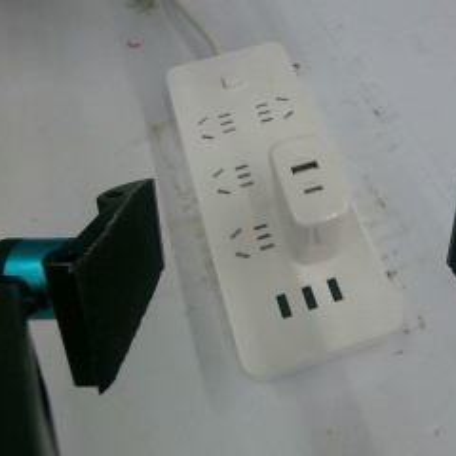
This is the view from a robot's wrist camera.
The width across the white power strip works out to 8.1 centimeters.
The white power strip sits 21.2 centimeters from the camera.
